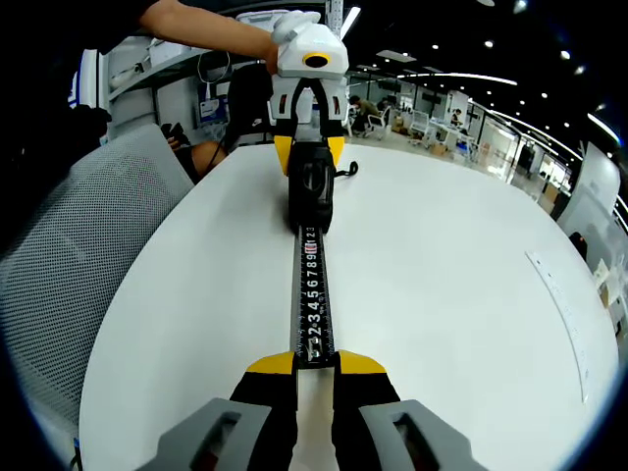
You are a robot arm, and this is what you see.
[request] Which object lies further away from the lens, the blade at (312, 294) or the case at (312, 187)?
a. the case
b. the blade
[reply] a
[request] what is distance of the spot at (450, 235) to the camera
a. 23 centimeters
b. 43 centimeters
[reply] a
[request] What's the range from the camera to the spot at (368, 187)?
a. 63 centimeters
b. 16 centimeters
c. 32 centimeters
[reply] c
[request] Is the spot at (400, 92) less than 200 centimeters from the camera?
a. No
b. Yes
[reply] a
